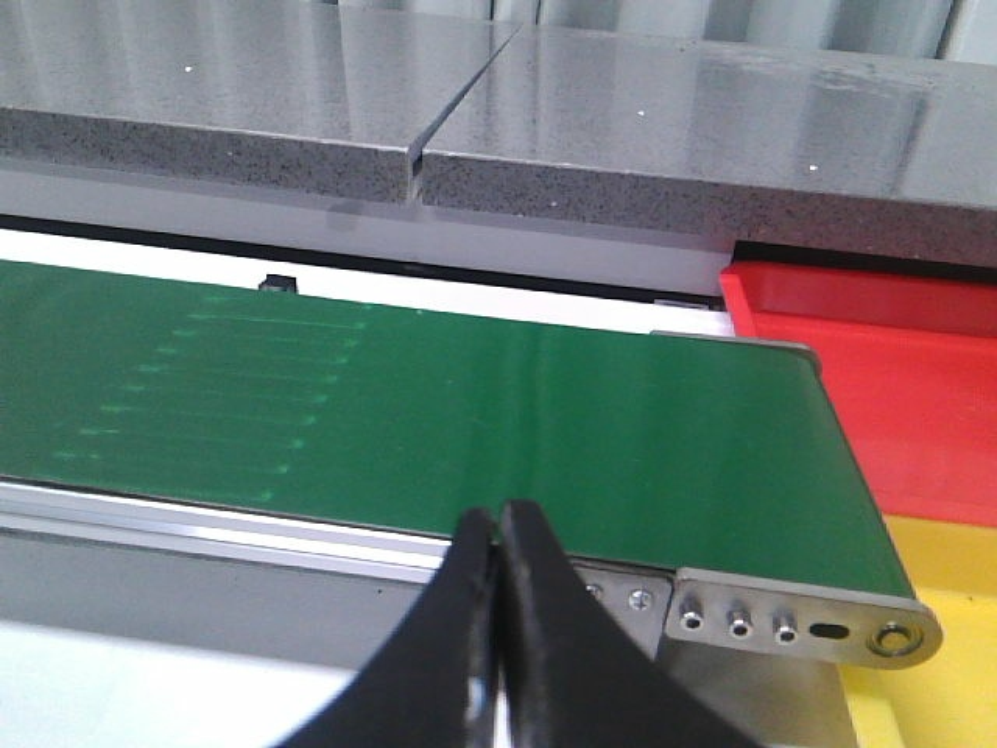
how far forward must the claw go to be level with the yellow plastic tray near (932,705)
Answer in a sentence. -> Along where the gripper points, the separation between its tips and the yellow plastic tray near (932,705) is 123 mm.
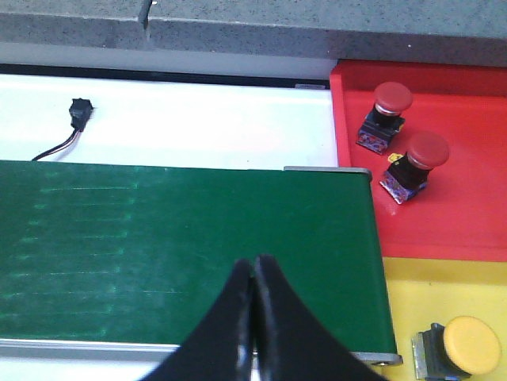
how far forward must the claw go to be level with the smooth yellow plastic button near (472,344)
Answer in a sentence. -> Along where the gripper points, the separation between its tips and the smooth yellow plastic button near (472,344) is 113 mm.
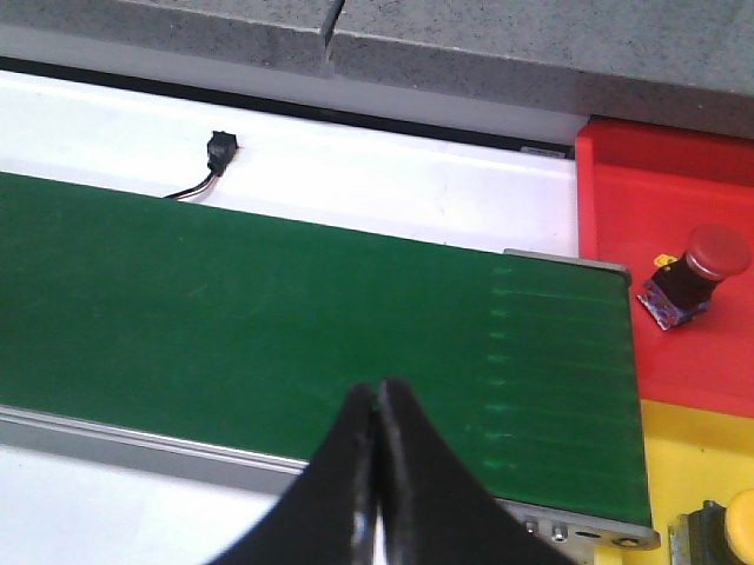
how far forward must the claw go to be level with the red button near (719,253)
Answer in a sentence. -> Along where the gripper points, the separation between its tips and the red button near (719,253) is 245 mm.
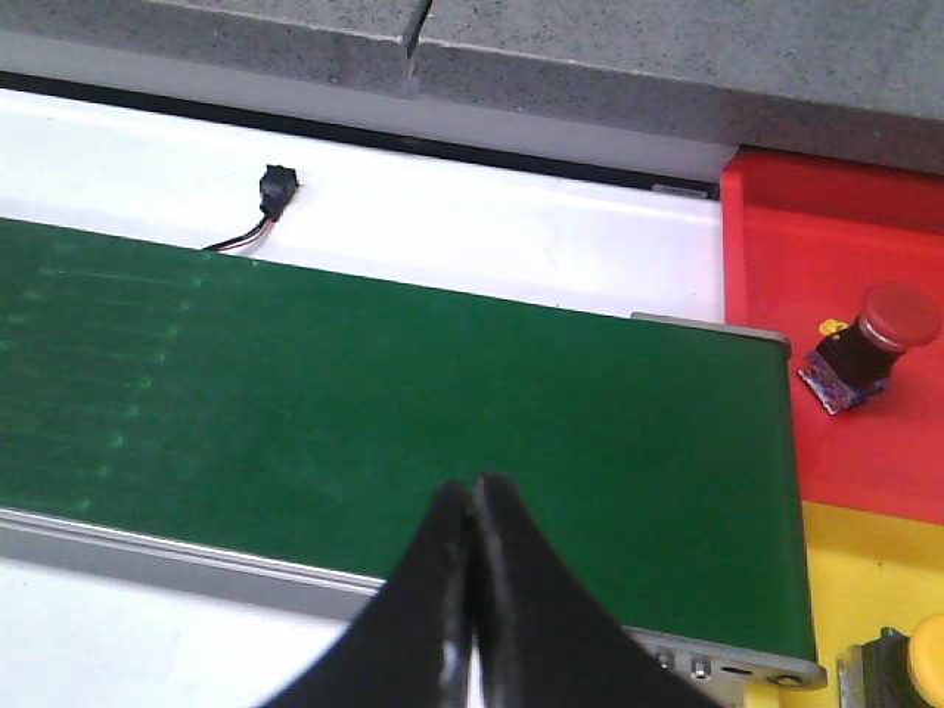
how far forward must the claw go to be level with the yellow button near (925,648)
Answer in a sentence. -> Along where the gripper points, the separation between its tips and the yellow button near (925,648) is 117 mm.
